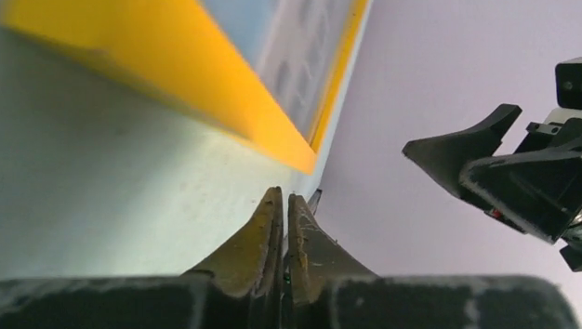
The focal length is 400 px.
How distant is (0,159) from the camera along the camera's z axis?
0.229 ft

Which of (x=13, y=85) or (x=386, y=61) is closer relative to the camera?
(x=13, y=85)

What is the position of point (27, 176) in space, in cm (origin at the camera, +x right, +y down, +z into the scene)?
(-5.1, 0.2, 7.7)

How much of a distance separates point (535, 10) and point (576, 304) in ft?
1.70

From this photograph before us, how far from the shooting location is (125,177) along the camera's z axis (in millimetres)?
111

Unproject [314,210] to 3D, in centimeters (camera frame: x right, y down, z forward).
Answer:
(4.6, 9.0, 78.6)

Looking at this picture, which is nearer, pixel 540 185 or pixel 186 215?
pixel 186 215

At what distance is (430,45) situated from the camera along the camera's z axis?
68.4 centimetres

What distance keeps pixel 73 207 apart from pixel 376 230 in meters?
0.74

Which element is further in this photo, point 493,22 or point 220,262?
point 493,22

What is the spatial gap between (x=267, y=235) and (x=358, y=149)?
66.9 cm

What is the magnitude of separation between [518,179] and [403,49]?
1.566 ft

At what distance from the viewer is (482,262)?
749 millimetres

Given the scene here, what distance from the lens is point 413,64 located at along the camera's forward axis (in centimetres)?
69.7

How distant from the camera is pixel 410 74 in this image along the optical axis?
0.70m

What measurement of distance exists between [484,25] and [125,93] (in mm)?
701

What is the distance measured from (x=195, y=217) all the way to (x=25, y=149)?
0.344 feet

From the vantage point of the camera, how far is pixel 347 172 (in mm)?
771

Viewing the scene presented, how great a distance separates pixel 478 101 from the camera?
0.69 m

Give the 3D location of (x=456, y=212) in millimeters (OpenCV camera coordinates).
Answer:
(307, 88, 740)

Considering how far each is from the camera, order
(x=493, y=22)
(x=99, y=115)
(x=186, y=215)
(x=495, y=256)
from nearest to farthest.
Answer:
(x=99, y=115) → (x=186, y=215) → (x=493, y=22) → (x=495, y=256)

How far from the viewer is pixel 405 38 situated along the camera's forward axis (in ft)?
2.26

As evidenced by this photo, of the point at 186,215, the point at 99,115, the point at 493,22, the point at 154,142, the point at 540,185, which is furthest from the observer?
the point at 493,22
